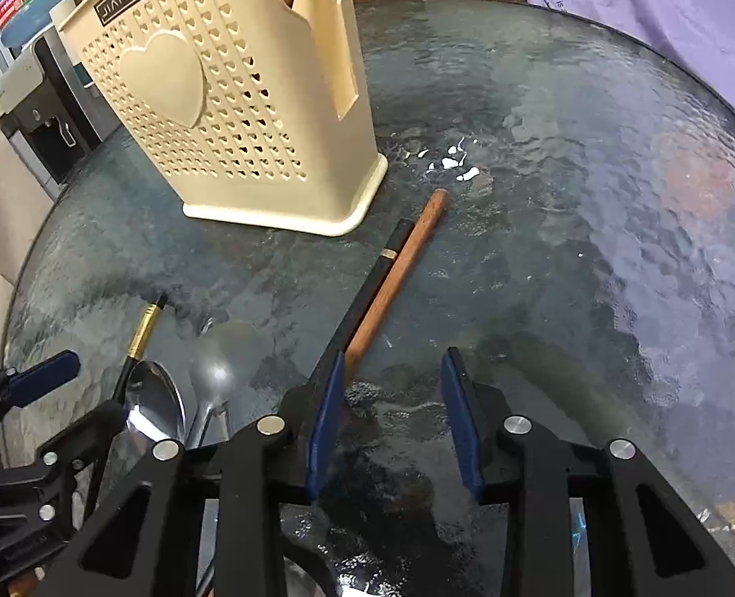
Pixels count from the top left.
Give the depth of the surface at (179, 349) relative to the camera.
6.6 in
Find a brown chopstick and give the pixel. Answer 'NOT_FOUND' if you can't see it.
(398, 274)
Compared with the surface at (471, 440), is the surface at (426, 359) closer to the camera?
nope
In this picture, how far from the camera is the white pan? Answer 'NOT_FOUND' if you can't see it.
NOT_FOUND
